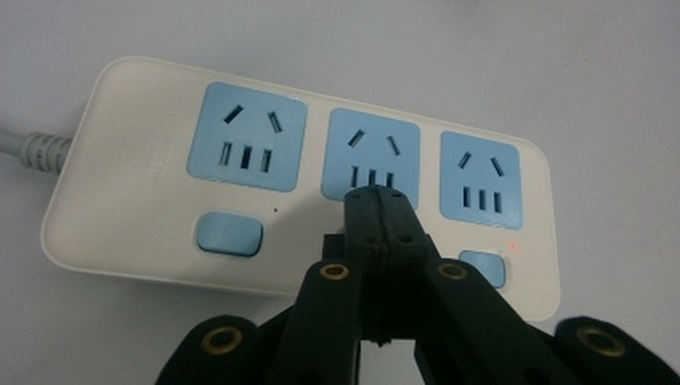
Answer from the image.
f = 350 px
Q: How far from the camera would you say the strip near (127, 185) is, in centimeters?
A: 10.1
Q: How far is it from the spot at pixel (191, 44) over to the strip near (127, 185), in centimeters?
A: 8.1
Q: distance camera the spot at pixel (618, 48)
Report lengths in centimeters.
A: 21.2
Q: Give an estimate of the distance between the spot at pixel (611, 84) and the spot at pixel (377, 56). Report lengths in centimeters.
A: 14.5
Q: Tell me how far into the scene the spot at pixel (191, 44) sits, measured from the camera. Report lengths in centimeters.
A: 15.2
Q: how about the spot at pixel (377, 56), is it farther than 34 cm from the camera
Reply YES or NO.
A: NO.
